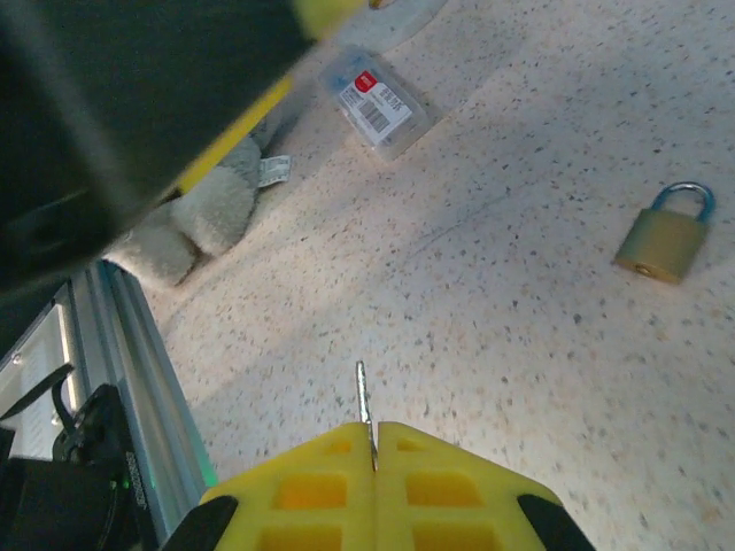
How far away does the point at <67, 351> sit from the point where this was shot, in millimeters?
About 429mm.
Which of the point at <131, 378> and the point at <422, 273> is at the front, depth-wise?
The point at <422, 273>.
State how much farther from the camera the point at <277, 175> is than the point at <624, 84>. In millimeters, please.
About 128mm.
